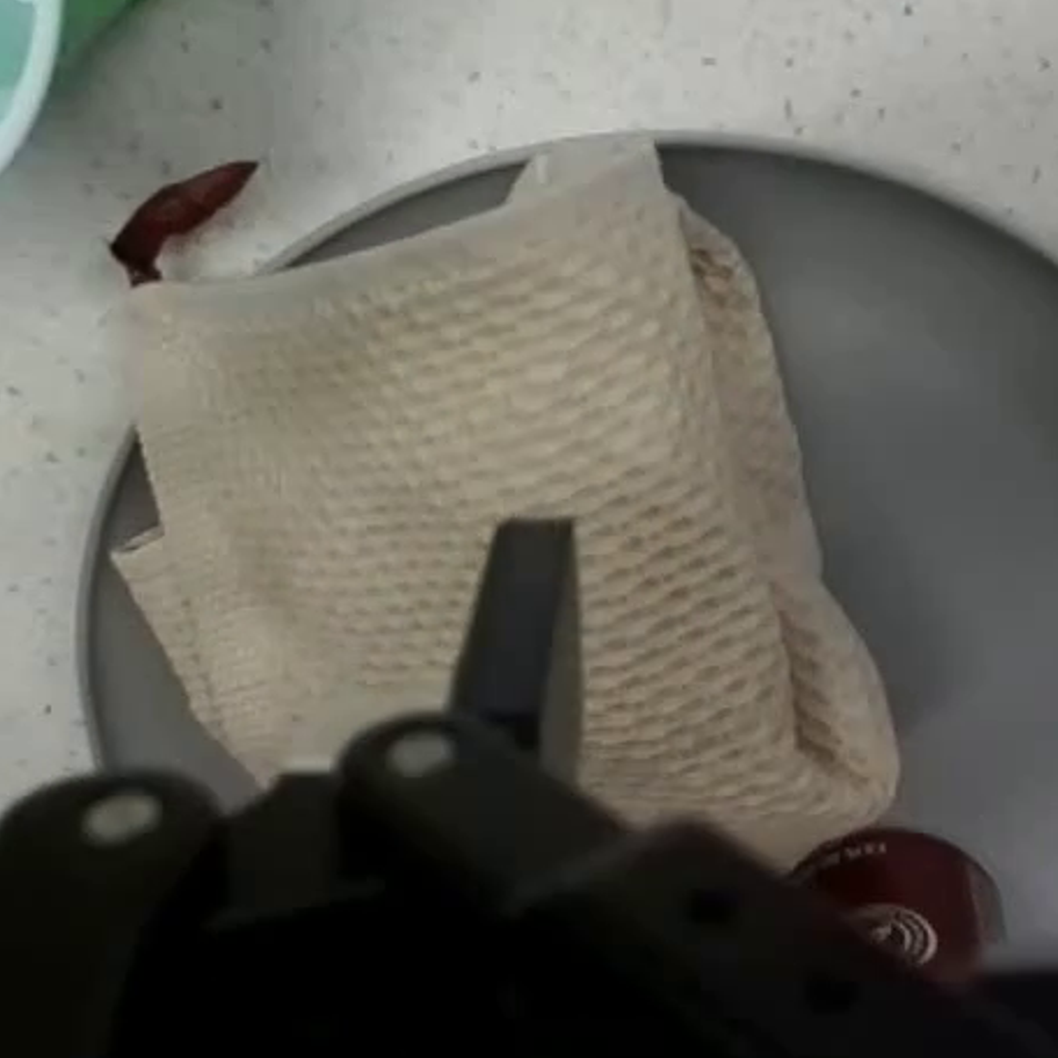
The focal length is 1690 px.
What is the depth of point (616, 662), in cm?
28.6
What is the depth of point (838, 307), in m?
0.350
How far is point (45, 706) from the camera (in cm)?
39.7
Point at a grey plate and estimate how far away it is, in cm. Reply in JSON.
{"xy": [1035, 513], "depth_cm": 36.6}
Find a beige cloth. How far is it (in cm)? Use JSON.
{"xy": [437, 386], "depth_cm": 28.2}
